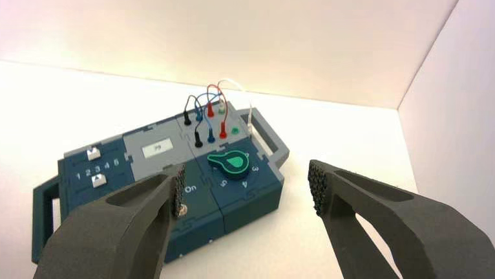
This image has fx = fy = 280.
Question: From this photo, how wide is the green knob at pixel x=230, y=162?
[A] 49 millimeters
[B] 24 millimeters
Answer: A

Question: Estimate the distance from the camera to the green knob at pixel x=230, y=162.
[A] 418 millimeters
[B] 839 millimeters
[C] 1686 millimeters
Answer: A

